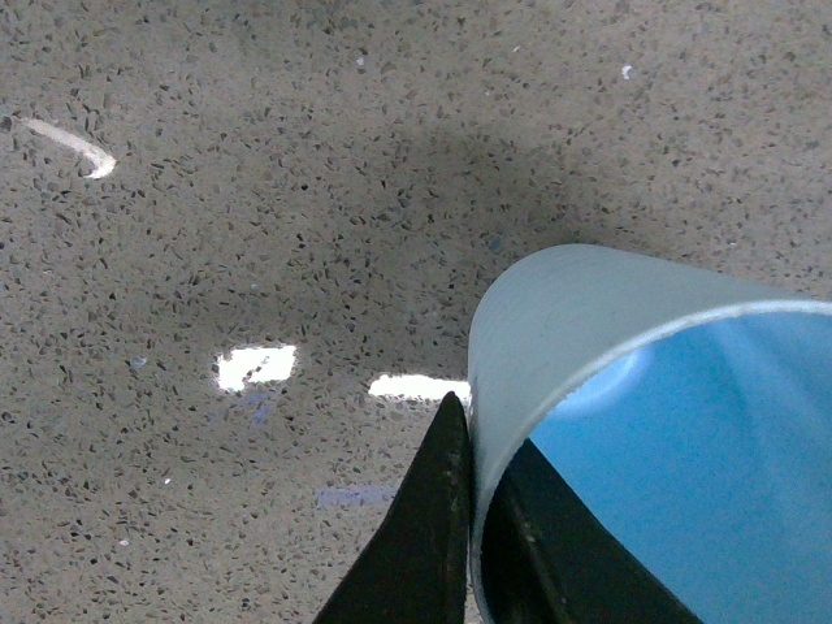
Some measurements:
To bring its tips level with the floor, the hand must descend 7.1 cm.
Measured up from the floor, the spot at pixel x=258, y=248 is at 0.0 cm.
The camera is 16.6 cm above the floor.
